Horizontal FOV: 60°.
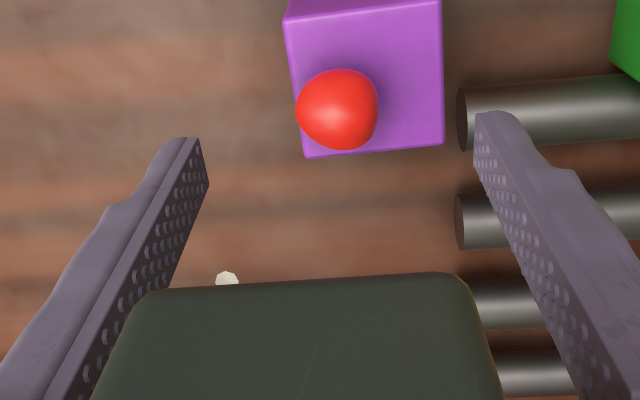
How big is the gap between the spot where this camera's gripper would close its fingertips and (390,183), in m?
0.096

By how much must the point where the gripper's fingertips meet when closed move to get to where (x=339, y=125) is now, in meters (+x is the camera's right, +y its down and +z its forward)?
(0.001, -0.007, -0.004)

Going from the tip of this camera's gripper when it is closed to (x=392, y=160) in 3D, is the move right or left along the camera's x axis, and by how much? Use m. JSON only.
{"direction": "right", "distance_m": 0.028}

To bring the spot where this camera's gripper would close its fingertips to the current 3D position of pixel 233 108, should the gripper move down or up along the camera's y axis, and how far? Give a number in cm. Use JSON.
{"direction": "up", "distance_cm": 2.5}

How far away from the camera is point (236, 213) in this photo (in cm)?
27.0

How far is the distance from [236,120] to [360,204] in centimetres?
7.0

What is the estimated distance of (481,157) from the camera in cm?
15.6

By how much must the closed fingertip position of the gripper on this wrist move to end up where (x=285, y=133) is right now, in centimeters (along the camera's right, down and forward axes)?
(-2.0, -1.5, 8.0)

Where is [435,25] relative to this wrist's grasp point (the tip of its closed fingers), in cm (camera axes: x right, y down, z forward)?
(3.1, -3.9, 0.6)

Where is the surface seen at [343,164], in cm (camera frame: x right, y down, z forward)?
(1.1, -1.6, 25.5)

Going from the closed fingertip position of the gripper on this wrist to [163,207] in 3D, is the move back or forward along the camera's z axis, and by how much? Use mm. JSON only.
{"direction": "back", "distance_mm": 35}

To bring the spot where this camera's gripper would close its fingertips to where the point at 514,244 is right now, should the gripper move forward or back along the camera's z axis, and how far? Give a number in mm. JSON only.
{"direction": "back", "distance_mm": 41}

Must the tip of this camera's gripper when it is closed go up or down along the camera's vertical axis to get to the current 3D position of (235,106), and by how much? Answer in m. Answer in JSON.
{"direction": "up", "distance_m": 0.026}

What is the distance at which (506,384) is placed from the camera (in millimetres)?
290

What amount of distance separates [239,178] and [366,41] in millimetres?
107

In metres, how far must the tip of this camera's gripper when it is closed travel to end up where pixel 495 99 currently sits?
0.083

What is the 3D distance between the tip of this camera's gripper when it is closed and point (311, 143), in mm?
29

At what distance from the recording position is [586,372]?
0.292 ft

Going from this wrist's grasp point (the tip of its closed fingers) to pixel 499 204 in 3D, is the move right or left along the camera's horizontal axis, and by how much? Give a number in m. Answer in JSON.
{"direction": "right", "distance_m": 0.040}

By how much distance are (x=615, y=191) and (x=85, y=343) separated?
22.3 centimetres
